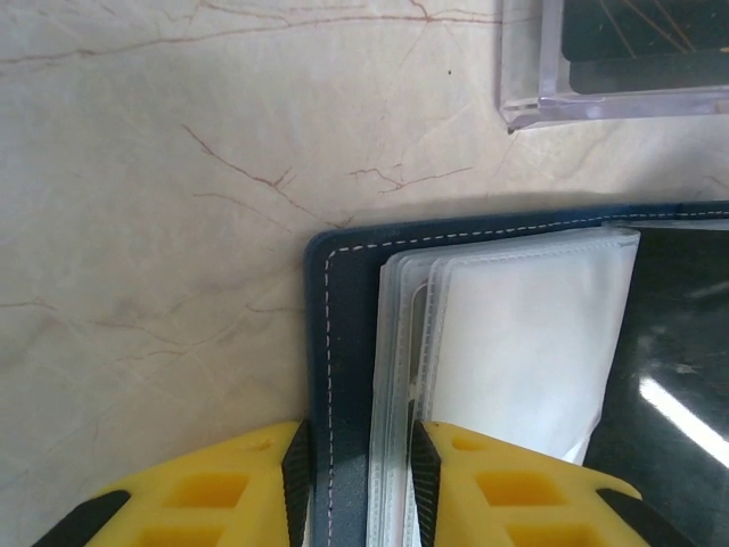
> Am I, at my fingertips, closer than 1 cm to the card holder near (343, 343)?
no
